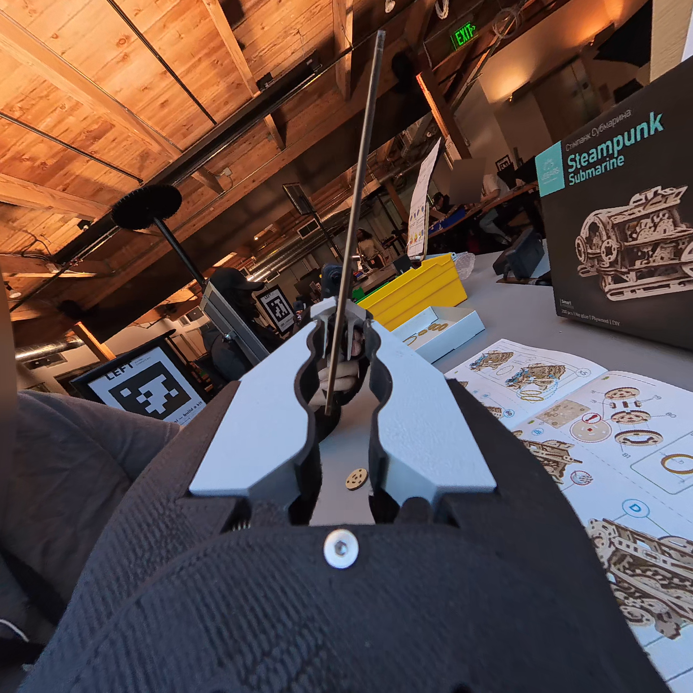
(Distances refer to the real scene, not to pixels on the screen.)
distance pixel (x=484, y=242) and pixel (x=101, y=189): 16.8 feet.
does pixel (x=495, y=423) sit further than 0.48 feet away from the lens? No.
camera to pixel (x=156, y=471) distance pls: 0.2 feet.
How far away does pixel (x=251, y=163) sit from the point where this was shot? 15.6 feet.
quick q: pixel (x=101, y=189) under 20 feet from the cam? Yes.
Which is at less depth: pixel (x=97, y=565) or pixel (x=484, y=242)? Pixel (x=97, y=565).
